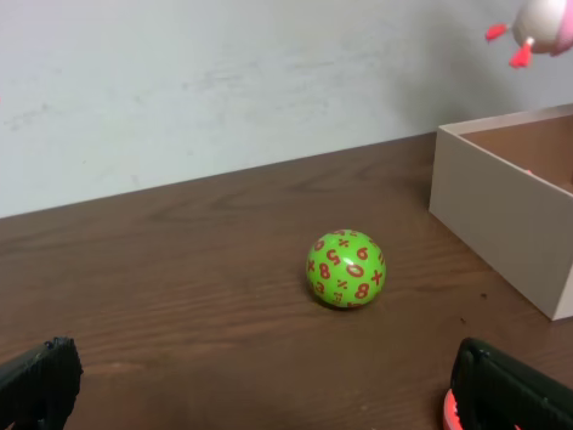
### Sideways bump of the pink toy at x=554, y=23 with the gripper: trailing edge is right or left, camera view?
left

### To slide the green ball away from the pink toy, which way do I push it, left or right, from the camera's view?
left

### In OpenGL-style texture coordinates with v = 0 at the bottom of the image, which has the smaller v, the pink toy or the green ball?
the green ball

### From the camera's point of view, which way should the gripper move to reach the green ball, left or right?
right

